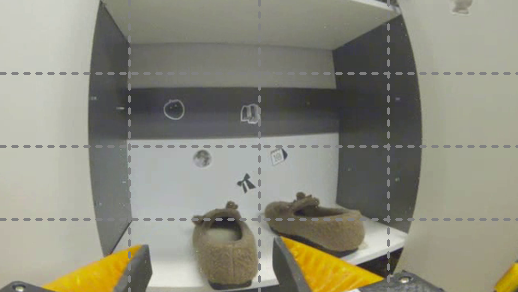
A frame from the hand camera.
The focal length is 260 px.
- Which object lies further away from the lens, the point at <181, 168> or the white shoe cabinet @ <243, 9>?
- the point at <181, 168>
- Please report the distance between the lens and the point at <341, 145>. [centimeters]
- 64.5 cm
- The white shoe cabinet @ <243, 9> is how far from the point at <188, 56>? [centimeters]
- 19.4 cm
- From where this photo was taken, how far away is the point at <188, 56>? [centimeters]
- 52.1 cm
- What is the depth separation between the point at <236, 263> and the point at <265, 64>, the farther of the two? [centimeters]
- 30.5 cm
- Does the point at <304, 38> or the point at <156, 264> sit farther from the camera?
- the point at <304, 38>
